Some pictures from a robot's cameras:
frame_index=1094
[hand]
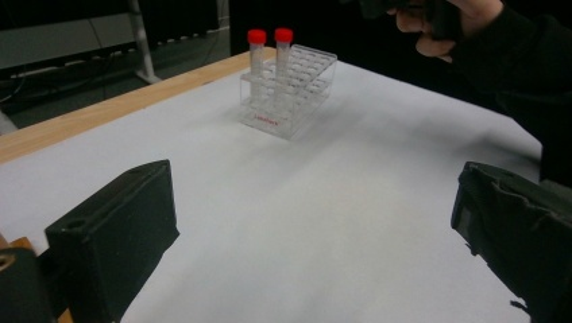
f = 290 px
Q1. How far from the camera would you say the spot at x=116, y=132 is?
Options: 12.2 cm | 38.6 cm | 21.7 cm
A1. 38.6 cm

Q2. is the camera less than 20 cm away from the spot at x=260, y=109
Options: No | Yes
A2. No

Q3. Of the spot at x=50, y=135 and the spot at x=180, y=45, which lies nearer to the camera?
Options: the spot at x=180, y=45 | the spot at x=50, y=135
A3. the spot at x=50, y=135

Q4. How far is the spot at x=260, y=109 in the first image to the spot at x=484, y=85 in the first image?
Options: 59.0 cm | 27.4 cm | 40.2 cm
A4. 27.4 cm

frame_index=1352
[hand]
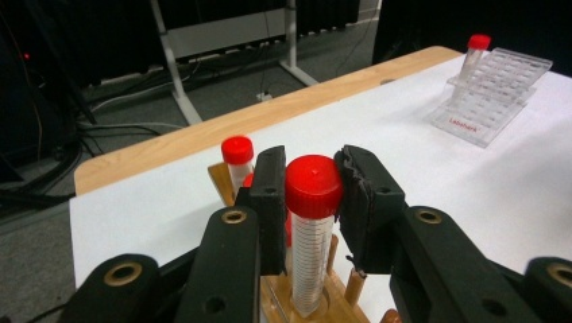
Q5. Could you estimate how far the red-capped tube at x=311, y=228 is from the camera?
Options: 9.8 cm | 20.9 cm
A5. 9.8 cm

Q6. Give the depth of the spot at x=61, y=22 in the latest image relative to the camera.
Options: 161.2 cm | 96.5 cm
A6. 161.2 cm

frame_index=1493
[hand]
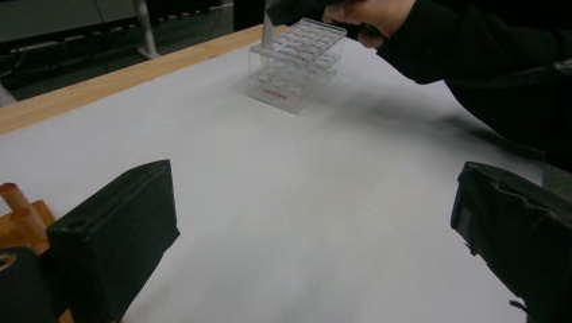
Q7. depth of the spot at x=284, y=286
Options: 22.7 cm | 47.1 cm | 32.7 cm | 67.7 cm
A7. 22.7 cm

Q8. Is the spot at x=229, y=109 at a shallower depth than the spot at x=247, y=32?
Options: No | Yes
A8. Yes

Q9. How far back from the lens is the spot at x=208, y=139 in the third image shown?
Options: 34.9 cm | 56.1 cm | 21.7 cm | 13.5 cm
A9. 34.9 cm

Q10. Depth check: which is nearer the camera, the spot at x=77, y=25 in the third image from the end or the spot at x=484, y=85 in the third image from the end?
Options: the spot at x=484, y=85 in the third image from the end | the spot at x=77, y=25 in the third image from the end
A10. the spot at x=484, y=85 in the third image from the end

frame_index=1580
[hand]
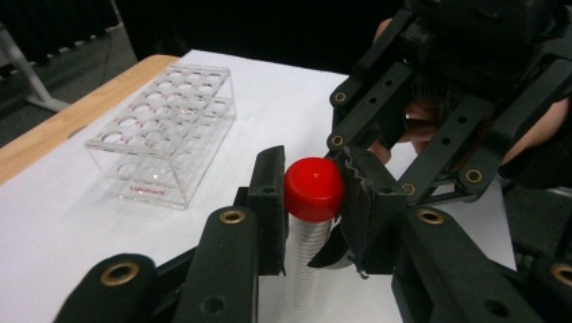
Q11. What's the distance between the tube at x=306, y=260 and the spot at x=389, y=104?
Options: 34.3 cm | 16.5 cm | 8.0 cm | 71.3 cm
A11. 8.0 cm

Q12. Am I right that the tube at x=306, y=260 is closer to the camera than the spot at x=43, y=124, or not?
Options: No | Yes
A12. Yes

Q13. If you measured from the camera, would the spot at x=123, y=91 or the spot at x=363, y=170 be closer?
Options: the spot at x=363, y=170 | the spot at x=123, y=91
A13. the spot at x=363, y=170

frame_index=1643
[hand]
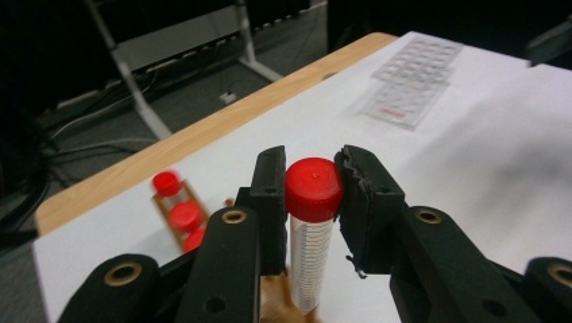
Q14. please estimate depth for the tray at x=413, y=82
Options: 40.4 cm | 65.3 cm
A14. 40.4 cm

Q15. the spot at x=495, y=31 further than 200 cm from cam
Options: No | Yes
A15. No

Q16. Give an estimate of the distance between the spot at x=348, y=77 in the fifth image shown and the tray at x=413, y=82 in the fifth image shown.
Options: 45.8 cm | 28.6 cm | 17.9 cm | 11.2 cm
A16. 17.9 cm

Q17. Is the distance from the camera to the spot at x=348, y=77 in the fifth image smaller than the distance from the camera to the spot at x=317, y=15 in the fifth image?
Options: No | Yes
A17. Yes

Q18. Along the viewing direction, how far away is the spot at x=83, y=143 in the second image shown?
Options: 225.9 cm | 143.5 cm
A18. 143.5 cm

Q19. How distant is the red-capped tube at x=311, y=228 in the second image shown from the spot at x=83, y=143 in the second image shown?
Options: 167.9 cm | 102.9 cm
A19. 167.9 cm

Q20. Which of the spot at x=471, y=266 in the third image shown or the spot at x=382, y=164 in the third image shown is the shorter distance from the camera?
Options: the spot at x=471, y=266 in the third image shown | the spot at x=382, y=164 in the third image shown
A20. the spot at x=471, y=266 in the third image shown

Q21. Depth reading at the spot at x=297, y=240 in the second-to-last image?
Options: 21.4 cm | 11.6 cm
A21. 11.6 cm

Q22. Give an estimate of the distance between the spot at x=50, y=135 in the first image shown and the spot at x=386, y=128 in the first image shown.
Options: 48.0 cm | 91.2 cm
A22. 48.0 cm

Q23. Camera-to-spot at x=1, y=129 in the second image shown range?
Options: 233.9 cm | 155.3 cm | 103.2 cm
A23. 103.2 cm

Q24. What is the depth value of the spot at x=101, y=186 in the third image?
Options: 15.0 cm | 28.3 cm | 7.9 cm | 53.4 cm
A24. 28.3 cm

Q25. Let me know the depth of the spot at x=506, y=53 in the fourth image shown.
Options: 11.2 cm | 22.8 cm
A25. 11.2 cm

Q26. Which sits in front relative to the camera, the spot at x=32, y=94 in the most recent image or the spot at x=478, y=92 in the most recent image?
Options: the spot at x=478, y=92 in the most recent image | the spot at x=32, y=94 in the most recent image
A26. the spot at x=478, y=92 in the most recent image

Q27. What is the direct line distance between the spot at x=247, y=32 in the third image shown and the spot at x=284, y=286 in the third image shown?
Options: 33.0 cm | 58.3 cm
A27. 58.3 cm

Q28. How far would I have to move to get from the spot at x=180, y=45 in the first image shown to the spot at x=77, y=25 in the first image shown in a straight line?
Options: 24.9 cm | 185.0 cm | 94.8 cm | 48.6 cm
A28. 94.8 cm

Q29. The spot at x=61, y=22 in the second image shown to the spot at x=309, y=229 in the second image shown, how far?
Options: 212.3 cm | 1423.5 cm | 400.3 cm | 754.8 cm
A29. 212.3 cm

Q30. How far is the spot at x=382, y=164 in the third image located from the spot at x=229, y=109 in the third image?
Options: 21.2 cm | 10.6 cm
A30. 21.2 cm

